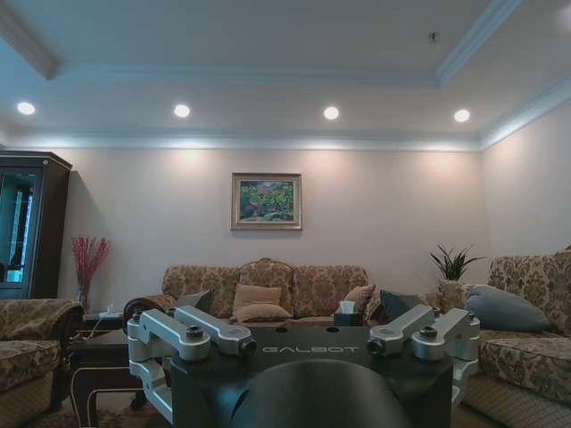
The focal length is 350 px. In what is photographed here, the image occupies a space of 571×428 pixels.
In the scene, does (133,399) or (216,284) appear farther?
(216,284)

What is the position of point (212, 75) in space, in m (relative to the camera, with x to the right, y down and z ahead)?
(-0.596, -1.258, 3.094)

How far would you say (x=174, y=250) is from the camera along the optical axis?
3.828 metres

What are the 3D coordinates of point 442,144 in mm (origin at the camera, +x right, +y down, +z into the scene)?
(1977, -889, 4237)

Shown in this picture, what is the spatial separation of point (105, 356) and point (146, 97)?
262.9 cm

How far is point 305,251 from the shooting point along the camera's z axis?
3.904 metres

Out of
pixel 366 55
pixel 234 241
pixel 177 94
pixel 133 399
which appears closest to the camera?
pixel 133 399

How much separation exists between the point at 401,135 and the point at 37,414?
13.795 ft

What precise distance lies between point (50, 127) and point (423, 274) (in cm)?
458.1

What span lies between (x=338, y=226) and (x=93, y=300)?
276.0cm

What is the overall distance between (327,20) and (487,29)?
1.165m

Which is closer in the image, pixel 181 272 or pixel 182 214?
pixel 181 272

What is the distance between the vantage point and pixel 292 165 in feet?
13.462

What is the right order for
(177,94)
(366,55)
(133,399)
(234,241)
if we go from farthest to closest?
(234,241)
(177,94)
(366,55)
(133,399)

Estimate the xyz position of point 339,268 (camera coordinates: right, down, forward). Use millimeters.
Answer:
(611, 536, 3595)

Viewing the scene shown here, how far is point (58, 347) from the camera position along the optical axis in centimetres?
205.9

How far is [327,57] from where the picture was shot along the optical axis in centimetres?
298.7

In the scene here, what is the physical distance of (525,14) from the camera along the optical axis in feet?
7.750

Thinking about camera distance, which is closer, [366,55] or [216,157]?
[366,55]

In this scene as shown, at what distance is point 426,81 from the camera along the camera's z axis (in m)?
3.221

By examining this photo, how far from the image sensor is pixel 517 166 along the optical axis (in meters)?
3.659

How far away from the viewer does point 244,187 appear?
13.134 ft

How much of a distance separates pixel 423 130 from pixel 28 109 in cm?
435.3
